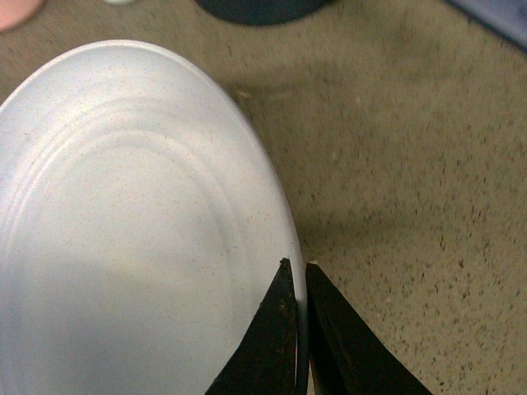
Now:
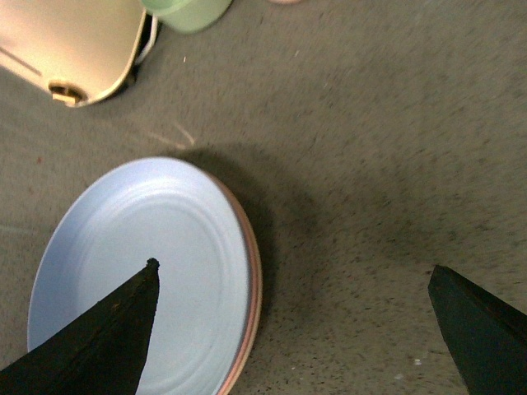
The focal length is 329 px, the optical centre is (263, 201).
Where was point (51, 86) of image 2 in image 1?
out of view
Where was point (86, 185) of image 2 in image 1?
out of view
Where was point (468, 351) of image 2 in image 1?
on the gripper
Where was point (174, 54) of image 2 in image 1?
out of view
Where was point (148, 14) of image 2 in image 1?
out of view
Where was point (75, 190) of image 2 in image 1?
out of view
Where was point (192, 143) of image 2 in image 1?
out of view
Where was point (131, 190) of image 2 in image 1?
out of view
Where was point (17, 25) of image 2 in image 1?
out of view
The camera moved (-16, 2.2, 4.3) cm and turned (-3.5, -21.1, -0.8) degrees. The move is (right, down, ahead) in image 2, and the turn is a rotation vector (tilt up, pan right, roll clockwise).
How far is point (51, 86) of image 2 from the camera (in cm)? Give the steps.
Same point in image 1: out of view, so can't triangulate
Depth ~ 36.8 cm
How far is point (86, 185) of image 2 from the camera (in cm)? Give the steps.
Same point in image 1: out of view, so can't triangulate
Depth ~ 38.9 cm
